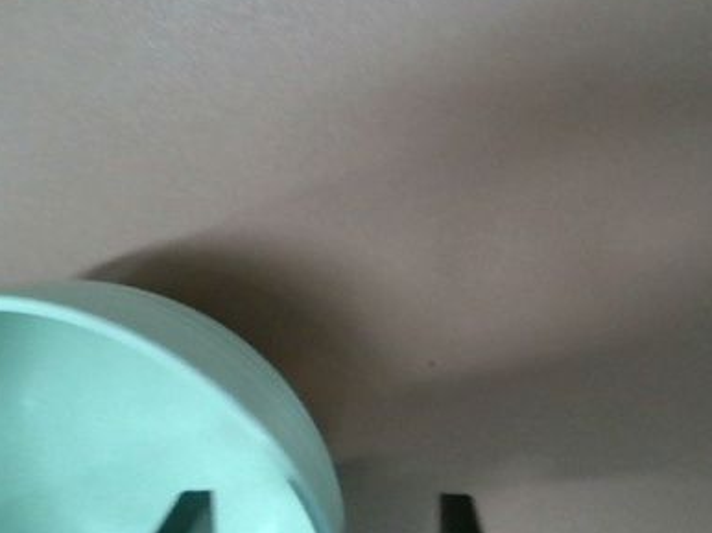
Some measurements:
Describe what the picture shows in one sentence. A pale green bowl, partly out of view at the lower left, sits on a plain brownish-grey surface with soft shadows, and two dark gripper tips show at the bottom edge.
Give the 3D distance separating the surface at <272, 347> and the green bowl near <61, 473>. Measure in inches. 2.9
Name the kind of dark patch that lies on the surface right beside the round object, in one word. Shadow
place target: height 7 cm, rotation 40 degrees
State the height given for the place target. 7 cm
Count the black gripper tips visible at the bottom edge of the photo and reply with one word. Two
